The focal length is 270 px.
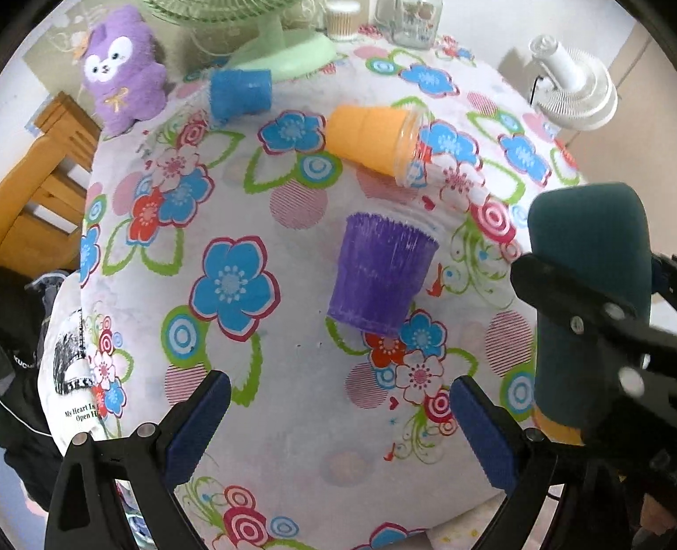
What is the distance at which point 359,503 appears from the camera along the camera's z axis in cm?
17.2

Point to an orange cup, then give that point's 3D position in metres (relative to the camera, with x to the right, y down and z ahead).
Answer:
[374,137], at (0.029, -0.114, 0.203)

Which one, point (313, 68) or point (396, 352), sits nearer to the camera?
point (396, 352)

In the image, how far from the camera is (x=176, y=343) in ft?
0.700

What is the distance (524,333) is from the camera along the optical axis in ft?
0.688

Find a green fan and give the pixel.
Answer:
(287,45)

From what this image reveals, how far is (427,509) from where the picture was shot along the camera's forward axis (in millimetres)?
167

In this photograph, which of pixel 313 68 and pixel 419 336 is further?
pixel 313 68

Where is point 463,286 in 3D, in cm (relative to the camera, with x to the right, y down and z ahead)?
(11.1, 0.8, 22.3)

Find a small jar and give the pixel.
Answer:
(343,19)

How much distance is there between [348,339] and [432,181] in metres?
0.176

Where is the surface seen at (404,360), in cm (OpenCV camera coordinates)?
(5.4, 6.9, 20.7)

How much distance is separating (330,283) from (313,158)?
134 millimetres

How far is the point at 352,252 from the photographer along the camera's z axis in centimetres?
17.5

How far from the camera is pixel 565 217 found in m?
0.067

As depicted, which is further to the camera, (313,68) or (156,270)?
(313,68)

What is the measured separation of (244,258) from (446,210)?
0.194 meters

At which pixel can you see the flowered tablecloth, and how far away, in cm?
[291,377], 20.6 cm

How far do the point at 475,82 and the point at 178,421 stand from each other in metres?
0.509

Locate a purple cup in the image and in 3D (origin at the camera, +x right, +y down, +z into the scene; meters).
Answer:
[380,273], at (0.026, -0.001, 0.165)

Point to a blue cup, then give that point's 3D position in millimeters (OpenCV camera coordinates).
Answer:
(241, 93), at (-109, -208, 244)

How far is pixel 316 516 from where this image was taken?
0.169 metres

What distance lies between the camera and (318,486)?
17.8cm
